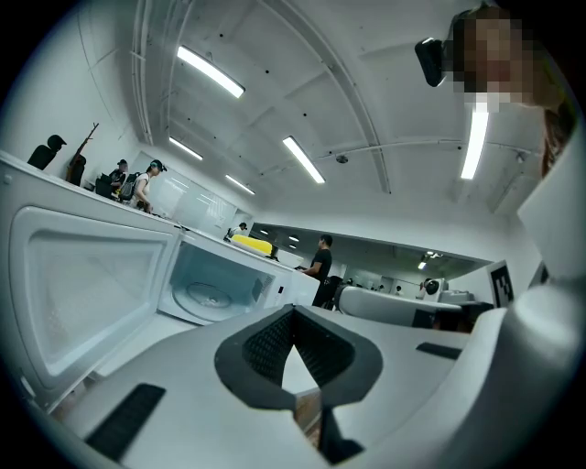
Prompt: What distance is the spot at pixel (x=358, y=266) from the camera at? Tell me briefly.
Response: The depth is 15.2 ft.

Prompt: Depth to the spot at pixel (x=362, y=234), please. Tell me briefly.
Response: I'd say 9.8 ft.

Prompt: Taking the spot at pixel (x=349, y=179) as the closer one, how much farther is the spot at pixel (x=349, y=272)? Tell me briefly.
Response: 4.5 ft, approximately.

Prompt: What's the camera depth reading for the spot at pixel (x=358, y=118)? Tell me briefly.
Response: Maybe 5.8 ft.

